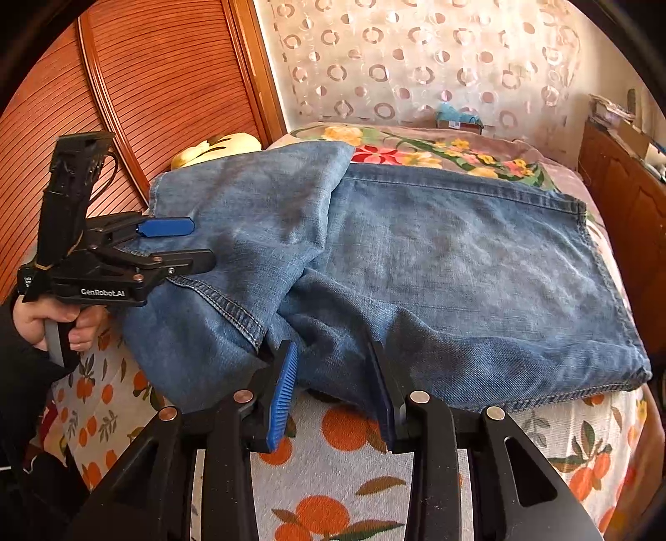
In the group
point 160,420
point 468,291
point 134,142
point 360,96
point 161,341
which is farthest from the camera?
point 360,96

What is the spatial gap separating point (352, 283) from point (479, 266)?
0.320 ft

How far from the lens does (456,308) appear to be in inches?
5.98

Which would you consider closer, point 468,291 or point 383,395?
point 383,395

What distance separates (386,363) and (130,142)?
94.7 cm

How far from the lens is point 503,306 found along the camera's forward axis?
148mm

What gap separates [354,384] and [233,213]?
17.0cm

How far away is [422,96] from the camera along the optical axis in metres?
1.37

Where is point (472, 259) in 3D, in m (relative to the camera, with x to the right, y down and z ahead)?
(0.107, -0.020, 0.177)

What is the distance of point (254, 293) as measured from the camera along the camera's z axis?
0.472ft

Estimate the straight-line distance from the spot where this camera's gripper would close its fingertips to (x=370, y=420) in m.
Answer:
0.04

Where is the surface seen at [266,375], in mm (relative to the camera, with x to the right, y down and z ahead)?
(-24, 34, 92)

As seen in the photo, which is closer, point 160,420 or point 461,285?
point 160,420

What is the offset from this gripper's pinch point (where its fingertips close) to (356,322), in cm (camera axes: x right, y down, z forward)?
(1.2, -1.7, 1.1)

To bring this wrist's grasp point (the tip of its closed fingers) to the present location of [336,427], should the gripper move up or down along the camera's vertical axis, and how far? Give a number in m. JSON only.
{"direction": "down", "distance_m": 0.042}

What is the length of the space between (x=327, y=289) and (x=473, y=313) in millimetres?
94

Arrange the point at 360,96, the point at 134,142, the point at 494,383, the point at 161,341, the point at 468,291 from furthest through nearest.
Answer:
the point at 360,96 → the point at 134,142 → the point at 468,291 → the point at 161,341 → the point at 494,383

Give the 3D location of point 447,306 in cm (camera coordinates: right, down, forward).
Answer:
(7.4, 1.3, 15.5)

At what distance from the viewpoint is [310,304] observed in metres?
0.15

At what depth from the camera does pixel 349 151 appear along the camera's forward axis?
23.7 cm

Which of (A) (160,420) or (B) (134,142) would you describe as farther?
(B) (134,142)

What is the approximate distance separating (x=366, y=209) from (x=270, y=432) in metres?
0.19

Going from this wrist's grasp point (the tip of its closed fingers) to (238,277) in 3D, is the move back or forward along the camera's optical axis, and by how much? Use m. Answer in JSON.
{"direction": "forward", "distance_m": 0.024}

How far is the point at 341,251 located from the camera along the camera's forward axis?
188 millimetres

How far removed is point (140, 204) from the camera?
2.268 feet

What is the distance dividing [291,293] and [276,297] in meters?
0.02

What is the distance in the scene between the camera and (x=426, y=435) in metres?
0.06
